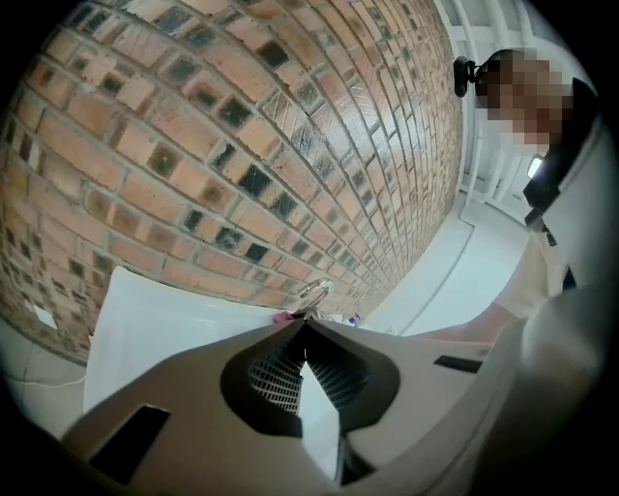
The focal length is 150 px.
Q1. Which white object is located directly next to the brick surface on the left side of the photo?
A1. A white basin

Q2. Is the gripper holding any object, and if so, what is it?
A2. The gripper does not appear to be holding any object.

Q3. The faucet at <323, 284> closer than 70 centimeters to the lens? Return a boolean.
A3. True

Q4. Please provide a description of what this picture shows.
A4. A wide-angle view from a gripper shows a patterned brick wall, a white basin with a metallic fixture beside it, and a person with a blurred face on the right.

